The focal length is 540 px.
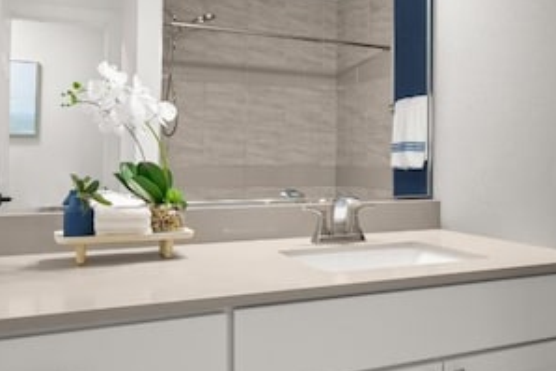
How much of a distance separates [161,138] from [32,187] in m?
0.35

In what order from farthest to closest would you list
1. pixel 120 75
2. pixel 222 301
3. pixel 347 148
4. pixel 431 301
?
pixel 347 148, pixel 120 75, pixel 431 301, pixel 222 301

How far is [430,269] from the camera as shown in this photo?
117 centimetres

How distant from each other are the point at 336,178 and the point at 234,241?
0.40 m

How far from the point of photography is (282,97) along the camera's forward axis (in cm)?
165

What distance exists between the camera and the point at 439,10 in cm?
184

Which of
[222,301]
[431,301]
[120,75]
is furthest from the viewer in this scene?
[120,75]

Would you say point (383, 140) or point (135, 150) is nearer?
point (135, 150)

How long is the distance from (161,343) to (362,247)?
0.74 meters

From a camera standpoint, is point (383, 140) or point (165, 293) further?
point (383, 140)

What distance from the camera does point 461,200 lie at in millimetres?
1908

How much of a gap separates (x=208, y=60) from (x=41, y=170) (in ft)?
1.76

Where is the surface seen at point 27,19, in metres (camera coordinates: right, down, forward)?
(-0.64, -0.43, 1.40)

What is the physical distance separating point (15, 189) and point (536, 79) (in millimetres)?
1837

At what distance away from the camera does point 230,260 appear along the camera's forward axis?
4.31 ft

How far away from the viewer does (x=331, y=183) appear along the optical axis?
1.74 metres

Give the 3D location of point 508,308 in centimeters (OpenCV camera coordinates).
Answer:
(52, 28, 122)

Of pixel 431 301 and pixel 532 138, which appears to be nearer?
pixel 431 301

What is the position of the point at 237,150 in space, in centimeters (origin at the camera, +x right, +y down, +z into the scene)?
(-12, -11, 162)

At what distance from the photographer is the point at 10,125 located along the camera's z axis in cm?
142

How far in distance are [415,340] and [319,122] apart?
2.59 ft

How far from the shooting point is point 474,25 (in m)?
1.91

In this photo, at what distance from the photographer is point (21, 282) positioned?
1.09 m
